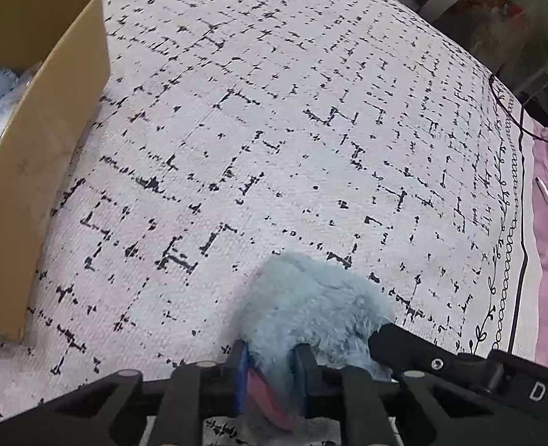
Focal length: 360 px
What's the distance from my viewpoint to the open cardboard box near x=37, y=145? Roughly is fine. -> Approx. 0.14 m.
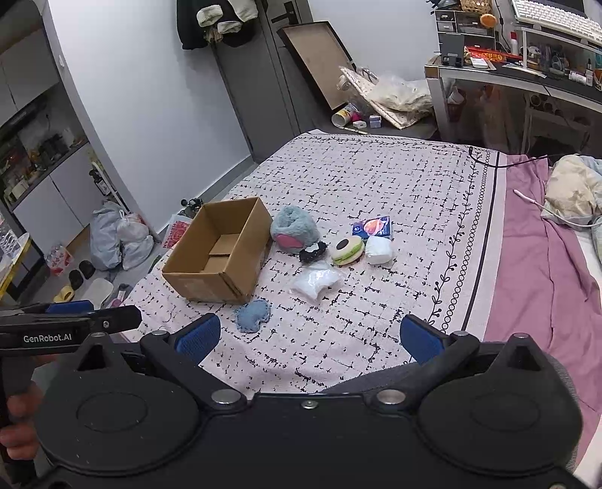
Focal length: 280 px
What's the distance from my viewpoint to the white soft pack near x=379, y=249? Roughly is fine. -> Approx. 0.44 m.
